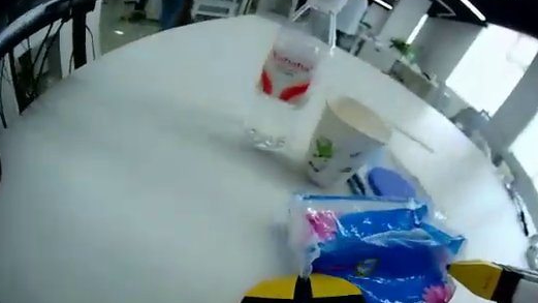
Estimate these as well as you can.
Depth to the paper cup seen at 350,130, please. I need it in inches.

7.2

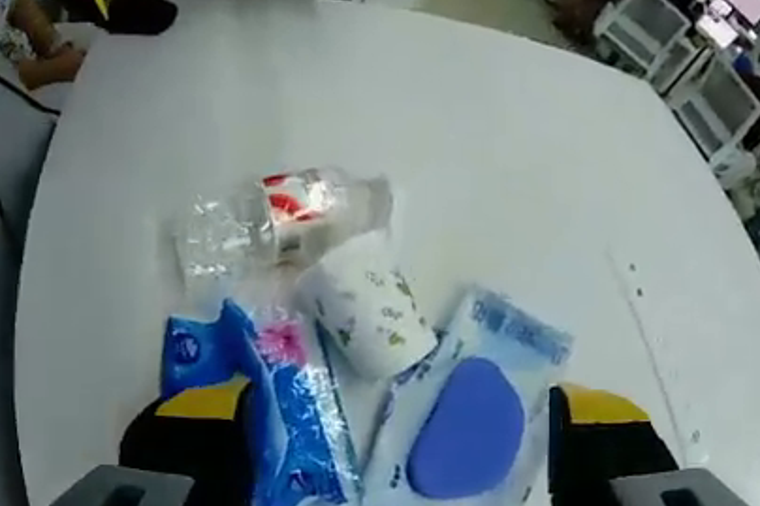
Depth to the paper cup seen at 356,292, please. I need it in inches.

8.8

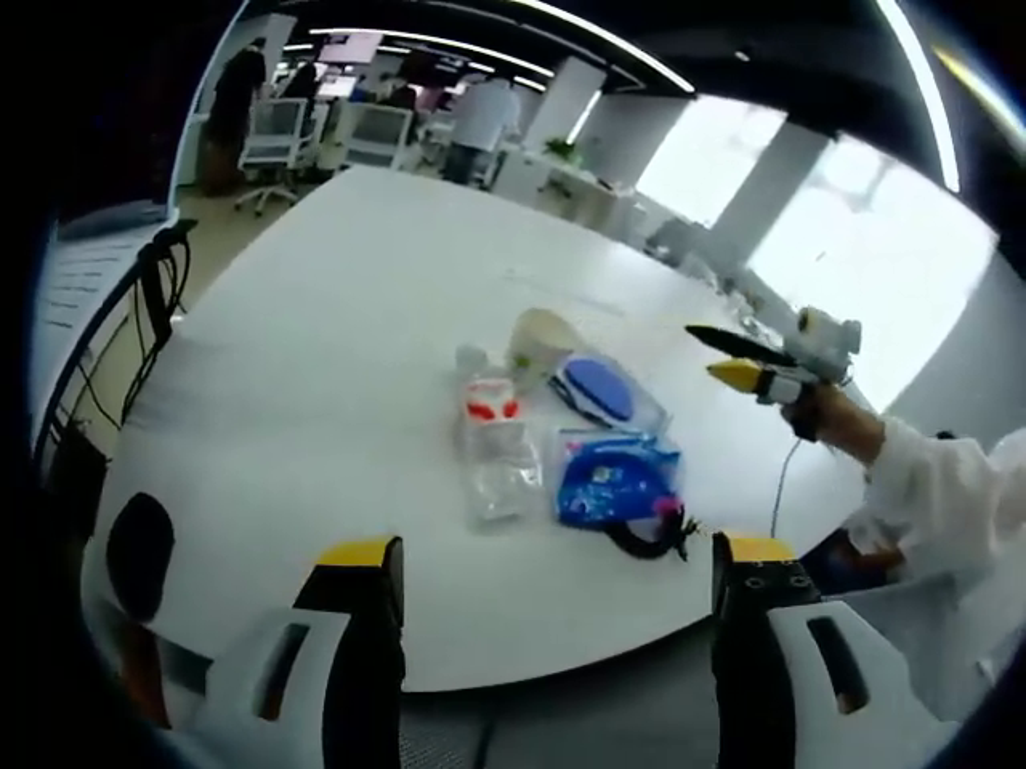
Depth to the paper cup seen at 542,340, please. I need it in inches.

13.1

